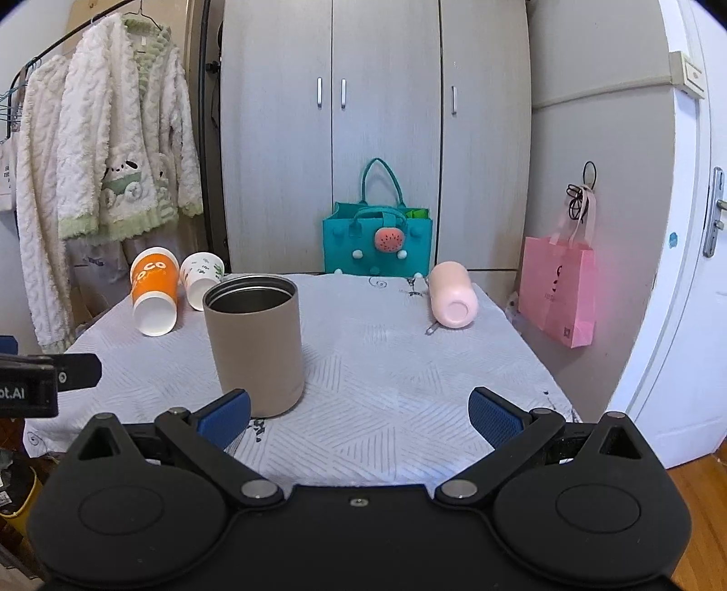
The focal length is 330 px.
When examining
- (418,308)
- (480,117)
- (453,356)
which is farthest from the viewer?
(480,117)

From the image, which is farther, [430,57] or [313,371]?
[430,57]

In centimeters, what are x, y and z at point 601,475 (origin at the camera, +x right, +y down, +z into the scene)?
(5.2, 3.4, 5.2)

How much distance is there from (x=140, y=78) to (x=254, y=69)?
0.359 metres

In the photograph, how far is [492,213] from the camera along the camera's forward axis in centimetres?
108.5

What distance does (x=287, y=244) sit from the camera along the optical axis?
105.5cm

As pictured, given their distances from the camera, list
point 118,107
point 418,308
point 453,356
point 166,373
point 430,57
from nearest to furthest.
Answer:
point 166,373
point 453,356
point 418,308
point 118,107
point 430,57

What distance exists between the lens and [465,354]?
1.196 feet

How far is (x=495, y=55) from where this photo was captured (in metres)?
0.821

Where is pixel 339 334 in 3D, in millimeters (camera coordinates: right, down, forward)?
(-22, 22, 393)

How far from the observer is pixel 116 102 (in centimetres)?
52.5

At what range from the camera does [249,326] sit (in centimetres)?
22.4

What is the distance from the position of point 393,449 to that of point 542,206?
3.591 ft

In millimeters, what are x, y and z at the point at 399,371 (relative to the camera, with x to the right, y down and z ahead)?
(41, 55, 332)

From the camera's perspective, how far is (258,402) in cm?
25.3

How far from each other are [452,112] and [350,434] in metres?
1.045

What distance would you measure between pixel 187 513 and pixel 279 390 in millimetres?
214

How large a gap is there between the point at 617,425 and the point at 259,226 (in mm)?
1072

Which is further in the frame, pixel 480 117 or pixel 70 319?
pixel 480 117

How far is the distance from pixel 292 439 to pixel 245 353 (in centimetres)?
7.6

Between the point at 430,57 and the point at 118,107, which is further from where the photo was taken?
the point at 430,57

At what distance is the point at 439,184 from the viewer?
1022 mm

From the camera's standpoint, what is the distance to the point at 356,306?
0.464 metres
